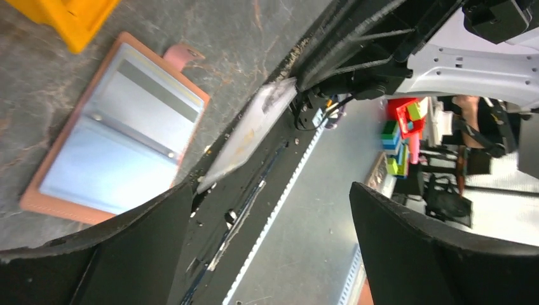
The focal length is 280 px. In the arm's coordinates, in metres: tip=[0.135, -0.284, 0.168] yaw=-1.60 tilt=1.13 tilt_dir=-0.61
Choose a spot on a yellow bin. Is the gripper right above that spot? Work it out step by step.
Yellow bin: pixel (75, 16)
Spot straight below the gripper: (141, 171)
Gap right in the picture ≈ -0.060 m
Gap up in the picture ≈ 0.104 m
Picture right, in the arm's axes = (cos(yaw), sin(yaw)) = (cos(-1.60), sin(-1.60)) = (-0.029, -1.000)
Picture up, in the arm's axes = (-sin(yaw), cos(yaw)) = (1.000, -0.029)
Move = gap right × picture right + gap up × picture up = -0.060 × (-0.029, -1.000) + 0.104 × (1.000, -0.029) = (0.106, 0.057) m
Goal = tip + move = (0.135, -0.284) + (0.106, 0.057) = (0.241, -0.227) m
Distance to move = √(0.106² + 0.057²) = 0.120 m
Lined up (within 0.02 m)? 0.120 ≥ 0.02, so no
